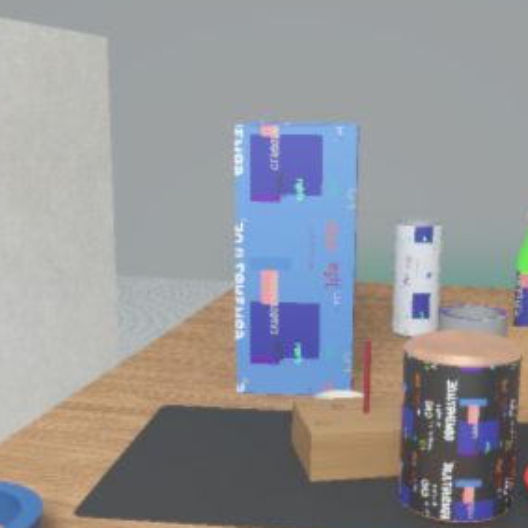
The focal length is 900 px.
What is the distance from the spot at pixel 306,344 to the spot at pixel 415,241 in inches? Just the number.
9.8
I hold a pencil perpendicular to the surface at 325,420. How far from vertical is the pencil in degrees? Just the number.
1
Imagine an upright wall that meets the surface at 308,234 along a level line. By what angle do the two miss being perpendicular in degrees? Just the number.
90
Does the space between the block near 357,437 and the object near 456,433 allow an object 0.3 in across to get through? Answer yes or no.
Yes
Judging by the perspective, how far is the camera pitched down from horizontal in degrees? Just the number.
10
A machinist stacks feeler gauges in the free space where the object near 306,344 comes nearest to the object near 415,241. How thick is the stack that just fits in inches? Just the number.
2.8
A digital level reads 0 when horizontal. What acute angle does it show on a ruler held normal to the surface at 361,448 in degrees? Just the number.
0
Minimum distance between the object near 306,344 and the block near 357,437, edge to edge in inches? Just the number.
4.2
